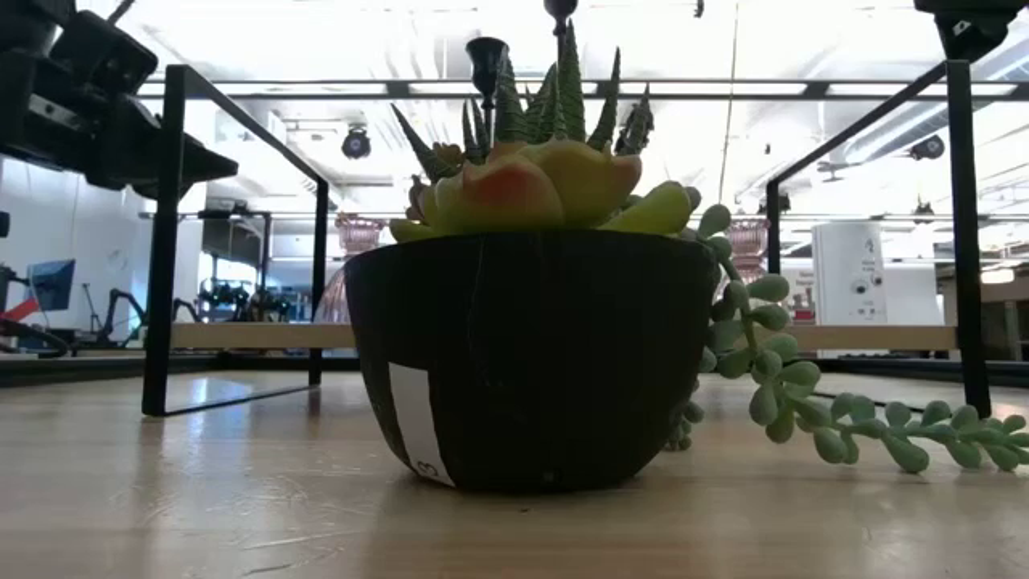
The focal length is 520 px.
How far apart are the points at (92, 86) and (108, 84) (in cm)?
1.3
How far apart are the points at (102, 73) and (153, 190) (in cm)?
8.6
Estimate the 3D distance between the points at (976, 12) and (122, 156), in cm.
65.1
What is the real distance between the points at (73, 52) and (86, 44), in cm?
1.0
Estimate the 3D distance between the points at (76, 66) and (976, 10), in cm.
66.7
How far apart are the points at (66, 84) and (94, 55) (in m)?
0.027
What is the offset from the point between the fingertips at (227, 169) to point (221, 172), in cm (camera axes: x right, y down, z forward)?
-0.2, 0.3, -0.5
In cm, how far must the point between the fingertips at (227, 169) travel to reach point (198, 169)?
1.9
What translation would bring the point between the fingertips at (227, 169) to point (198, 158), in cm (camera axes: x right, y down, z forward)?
-1.5, -0.6, -1.0
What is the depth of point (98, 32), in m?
0.363
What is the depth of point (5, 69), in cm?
29.4
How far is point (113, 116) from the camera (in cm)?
35.4
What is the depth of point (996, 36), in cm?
44.8
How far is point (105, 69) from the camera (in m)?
0.377
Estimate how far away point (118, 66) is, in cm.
38.5
